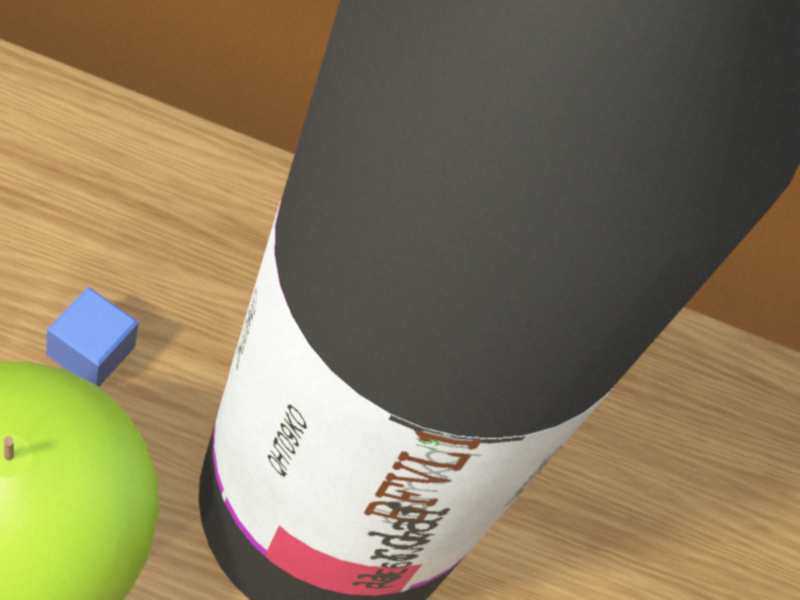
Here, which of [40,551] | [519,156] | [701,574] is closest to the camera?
[519,156]

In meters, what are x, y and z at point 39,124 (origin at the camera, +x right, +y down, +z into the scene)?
(-0.128, -0.062, 0.482)

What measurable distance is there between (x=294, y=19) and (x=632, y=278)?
4.168 feet

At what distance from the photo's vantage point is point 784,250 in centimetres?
146.3

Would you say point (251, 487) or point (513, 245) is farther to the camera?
point (251, 487)

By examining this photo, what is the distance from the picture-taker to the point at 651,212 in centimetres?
21.9

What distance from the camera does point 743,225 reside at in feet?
0.756

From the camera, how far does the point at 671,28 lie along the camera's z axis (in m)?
0.201

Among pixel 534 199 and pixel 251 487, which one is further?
pixel 251 487

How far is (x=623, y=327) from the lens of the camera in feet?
0.820

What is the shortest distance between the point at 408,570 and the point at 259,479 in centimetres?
5.0

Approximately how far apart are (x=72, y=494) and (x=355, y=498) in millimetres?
76

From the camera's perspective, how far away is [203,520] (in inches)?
16.59

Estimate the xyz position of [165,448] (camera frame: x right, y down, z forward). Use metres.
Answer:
(-0.075, 0.048, 0.435)

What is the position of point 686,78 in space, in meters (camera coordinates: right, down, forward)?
(0.044, -0.034, 0.206)

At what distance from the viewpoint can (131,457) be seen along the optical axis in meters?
0.365

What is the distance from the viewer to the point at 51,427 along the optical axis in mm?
352

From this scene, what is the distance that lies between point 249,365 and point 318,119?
9.6 cm

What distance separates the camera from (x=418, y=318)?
253 millimetres

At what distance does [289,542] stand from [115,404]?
2.47 inches

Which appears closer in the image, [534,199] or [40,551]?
[534,199]

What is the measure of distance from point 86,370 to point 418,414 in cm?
18.1

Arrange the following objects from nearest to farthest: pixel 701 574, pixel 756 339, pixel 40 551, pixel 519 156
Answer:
1. pixel 519 156
2. pixel 40 551
3. pixel 701 574
4. pixel 756 339
